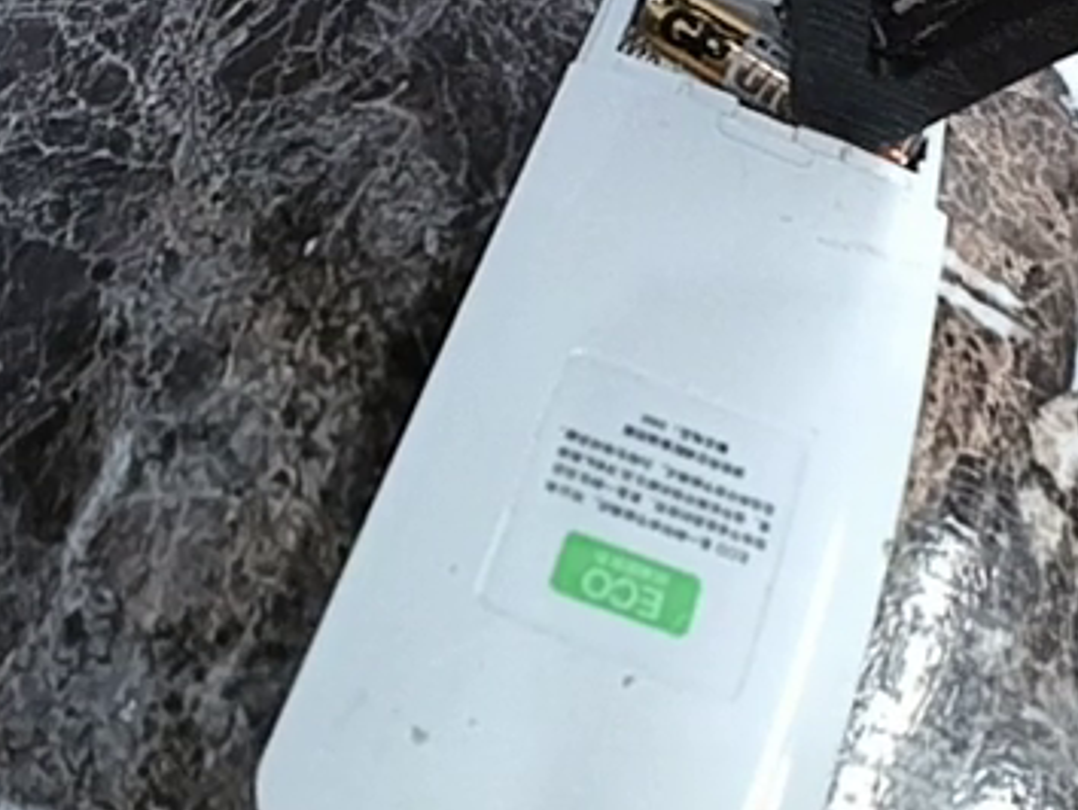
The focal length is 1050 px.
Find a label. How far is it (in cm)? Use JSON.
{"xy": [598, 574], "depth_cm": 10.3}
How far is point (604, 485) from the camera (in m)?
0.106
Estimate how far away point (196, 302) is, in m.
0.131
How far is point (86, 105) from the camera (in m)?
0.142
